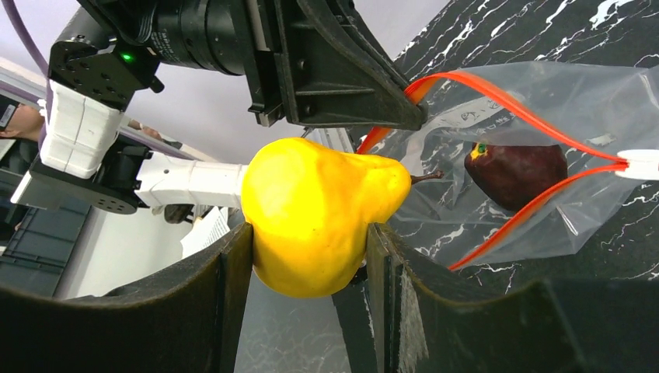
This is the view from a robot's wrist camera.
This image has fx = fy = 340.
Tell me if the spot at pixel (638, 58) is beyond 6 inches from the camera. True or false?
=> True.
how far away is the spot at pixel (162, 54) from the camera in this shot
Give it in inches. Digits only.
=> 9.6
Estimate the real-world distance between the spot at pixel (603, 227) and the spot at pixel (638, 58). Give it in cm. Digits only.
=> 17.7
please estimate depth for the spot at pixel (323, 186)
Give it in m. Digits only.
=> 0.136
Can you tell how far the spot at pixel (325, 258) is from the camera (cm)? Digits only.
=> 13.4
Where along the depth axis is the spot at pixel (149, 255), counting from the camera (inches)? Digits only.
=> 88.7
